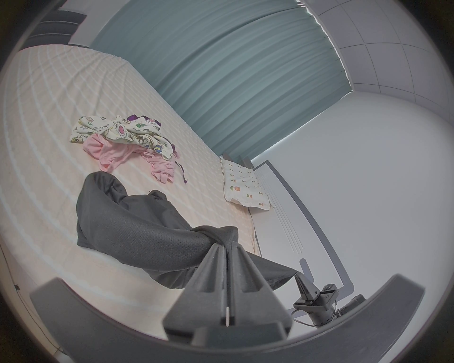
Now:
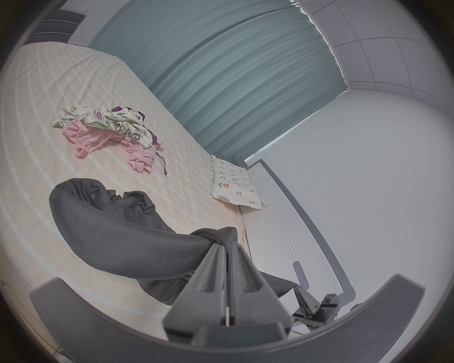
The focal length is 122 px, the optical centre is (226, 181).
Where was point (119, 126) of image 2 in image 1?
[142, 139]
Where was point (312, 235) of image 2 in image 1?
[317, 235]
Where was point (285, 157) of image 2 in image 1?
[291, 159]
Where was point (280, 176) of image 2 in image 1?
[286, 178]
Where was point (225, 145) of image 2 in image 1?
[232, 146]
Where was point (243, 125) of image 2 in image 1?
[249, 126]
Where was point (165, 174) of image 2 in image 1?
[185, 182]
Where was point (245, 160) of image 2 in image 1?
[251, 160]
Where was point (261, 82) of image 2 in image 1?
[267, 84]
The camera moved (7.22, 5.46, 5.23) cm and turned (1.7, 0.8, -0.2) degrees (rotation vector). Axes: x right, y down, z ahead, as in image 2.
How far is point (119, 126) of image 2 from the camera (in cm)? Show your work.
Match in image 1: (142, 139)
Lens distortion: too large to triangulate
Depth by eye ≈ 33.5 cm
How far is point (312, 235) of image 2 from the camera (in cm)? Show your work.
Match in image 1: (317, 235)
Lens distortion: too large to triangulate
Depth by eye ≈ 54.9 cm
